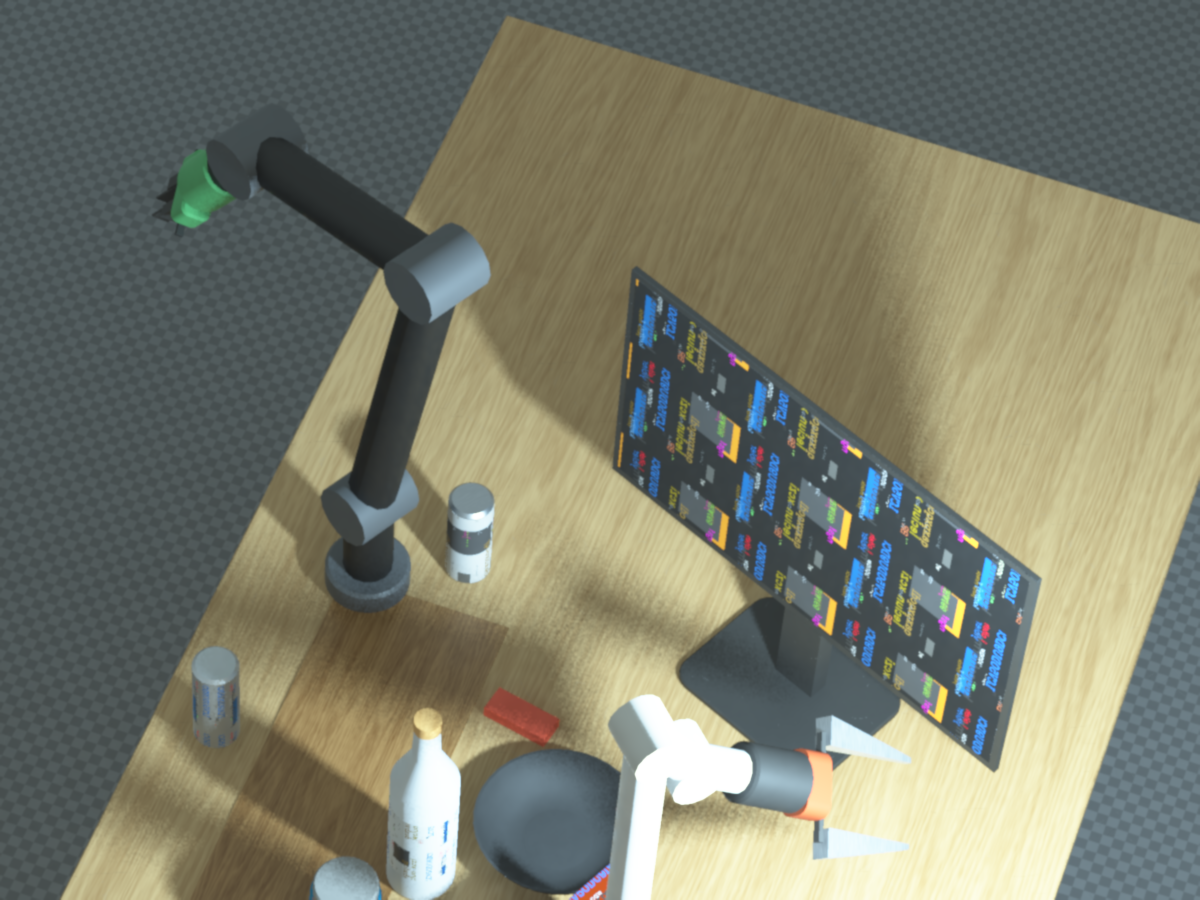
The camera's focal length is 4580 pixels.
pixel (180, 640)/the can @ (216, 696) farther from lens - Pixel (180, 640)
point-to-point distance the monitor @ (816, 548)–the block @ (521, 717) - 0.42 m
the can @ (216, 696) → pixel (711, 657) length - 0.59 m
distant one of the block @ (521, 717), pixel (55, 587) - Pixel (55, 587)
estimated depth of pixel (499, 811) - 5.13 m
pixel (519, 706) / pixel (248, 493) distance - 1.43 m
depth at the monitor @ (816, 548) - 5.04 m
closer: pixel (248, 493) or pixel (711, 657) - Pixel (711, 657)
